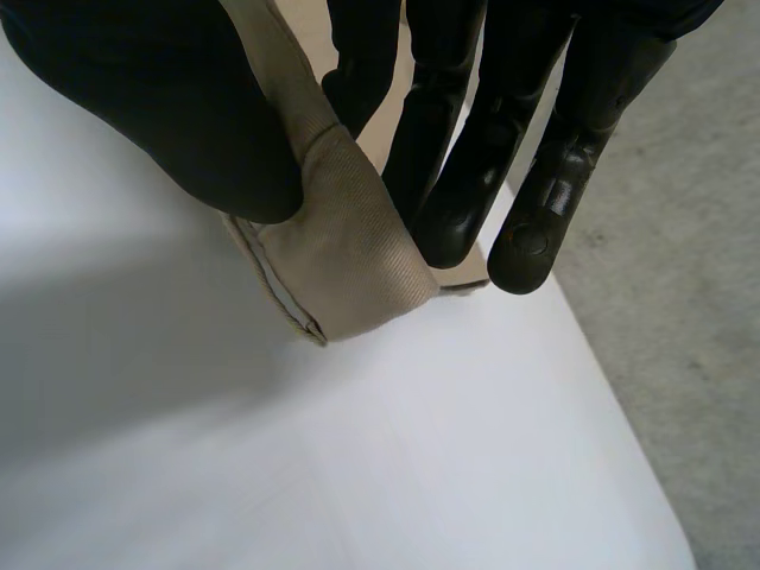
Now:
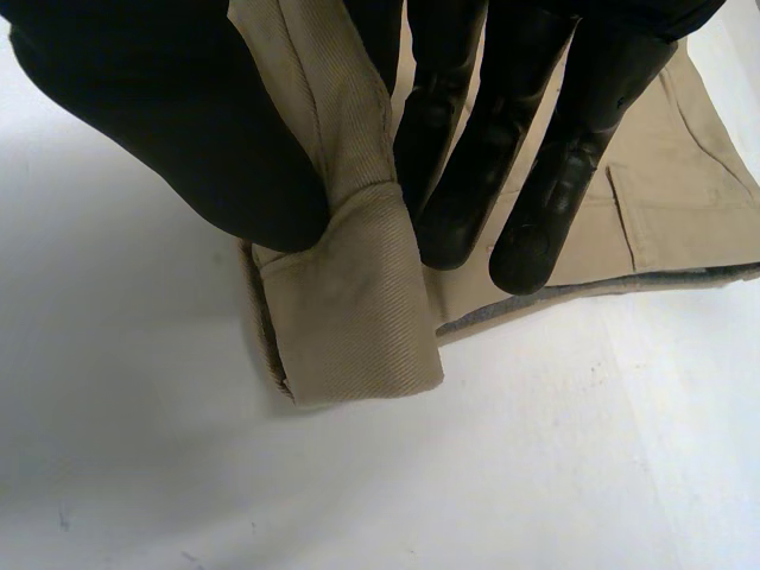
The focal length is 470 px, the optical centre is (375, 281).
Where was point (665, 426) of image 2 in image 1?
[374, 507]
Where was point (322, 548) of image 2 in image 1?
out of view
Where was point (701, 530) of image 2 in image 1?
out of view
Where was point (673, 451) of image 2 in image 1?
[385, 530]
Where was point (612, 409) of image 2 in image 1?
[304, 511]
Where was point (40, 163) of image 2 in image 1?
out of view
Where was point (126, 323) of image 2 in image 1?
out of view
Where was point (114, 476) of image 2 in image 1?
out of view
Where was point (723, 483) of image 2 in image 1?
[443, 541]
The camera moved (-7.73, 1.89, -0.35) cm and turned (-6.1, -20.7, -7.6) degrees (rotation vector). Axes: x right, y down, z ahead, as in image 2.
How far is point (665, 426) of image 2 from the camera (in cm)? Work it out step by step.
Match in image 1: (374, 507)
Lens distortion: small
Without the rotation = (374, 507) rotated by (6.1, 20.7, 7.6) degrees = (519, 468)
Shift in x = 519 - 665 = -146 px
Pixels from centre = 519 - 375 = 144 px
Depth = (focal length × move right - pixels from centre × move ahead) / shift = (470 × (-7.73) - 144 × (-0.35)) / (-146) = (-3633.1 - (-50.4)) / (-146) = -3582.7 / (-146) = 24.5 cm
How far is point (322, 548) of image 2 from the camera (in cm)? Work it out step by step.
Match in image 1: out of view, so can't triangulate
Depth ≈ 13.6 cm
